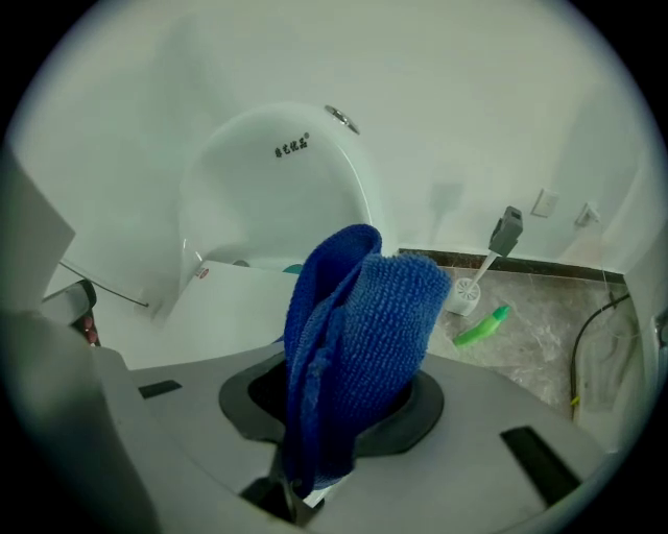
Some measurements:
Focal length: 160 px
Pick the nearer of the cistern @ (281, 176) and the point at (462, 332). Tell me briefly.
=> Depth-wise, of the cistern @ (281, 176) and the point at (462, 332), the nearer is the cistern @ (281, 176).
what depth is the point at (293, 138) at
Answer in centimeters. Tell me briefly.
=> Along the camera's viewing axis, the point at (293, 138) is 12.7cm out.
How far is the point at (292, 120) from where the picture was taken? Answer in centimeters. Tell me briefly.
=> The point at (292, 120) is at a depth of 11.8cm.
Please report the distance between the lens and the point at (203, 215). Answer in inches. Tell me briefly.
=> Seen from the camera, the point at (203, 215) lies at a depth of 9.1in.
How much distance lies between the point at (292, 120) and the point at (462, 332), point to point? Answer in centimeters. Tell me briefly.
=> Going straight from the point at (292, 120) to the point at (462, 332) covers 70.1cm.
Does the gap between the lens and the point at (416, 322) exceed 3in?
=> no
